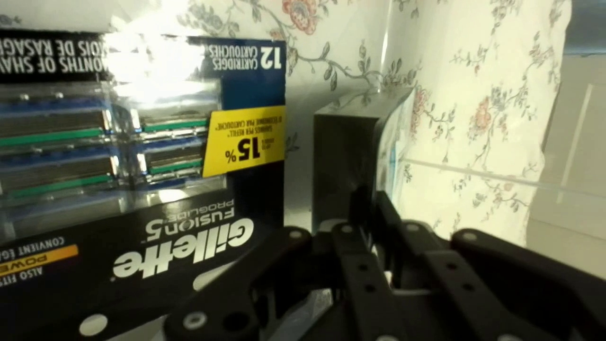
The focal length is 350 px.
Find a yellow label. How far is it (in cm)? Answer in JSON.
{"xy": [245, 145], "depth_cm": 17.0}
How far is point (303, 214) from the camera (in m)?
0.23
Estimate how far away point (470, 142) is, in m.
0.34
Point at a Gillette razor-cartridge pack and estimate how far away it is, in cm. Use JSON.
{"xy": [144, 119], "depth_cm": 13.7}
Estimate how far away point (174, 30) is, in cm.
14.9
